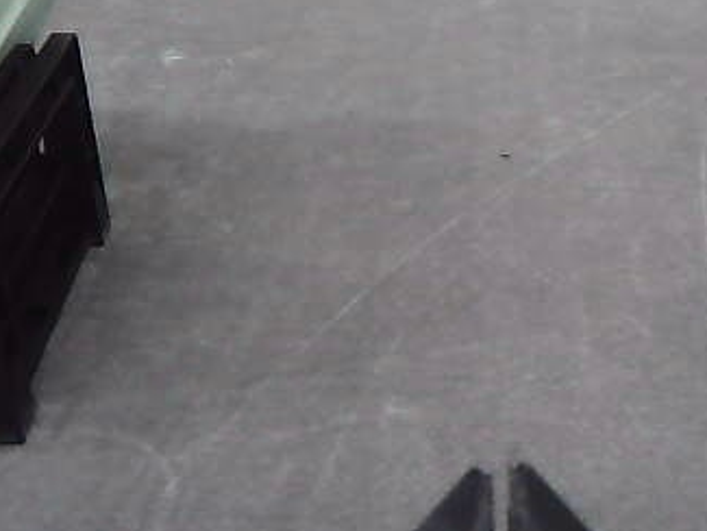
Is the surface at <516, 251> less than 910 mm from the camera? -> Yes.
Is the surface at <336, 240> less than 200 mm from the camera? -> No.
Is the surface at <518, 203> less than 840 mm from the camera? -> Yes.
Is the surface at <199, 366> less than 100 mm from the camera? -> No.
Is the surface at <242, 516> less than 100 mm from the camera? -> No.
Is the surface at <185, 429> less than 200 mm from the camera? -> No.
